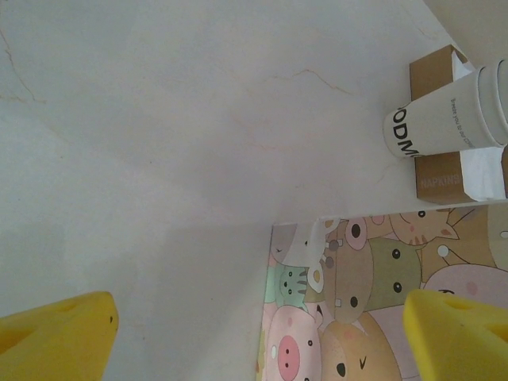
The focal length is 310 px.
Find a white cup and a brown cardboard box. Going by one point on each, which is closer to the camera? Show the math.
White cup: at (443, 122), depth ≈ 33.0 cm
Brown cardboard box: at (440, 186), depth ≈ 39.6 cm
Comparison: 33.0 < 39.6
Closer: white cup
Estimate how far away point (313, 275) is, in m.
0.219
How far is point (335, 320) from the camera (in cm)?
19.5
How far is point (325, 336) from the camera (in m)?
0.198
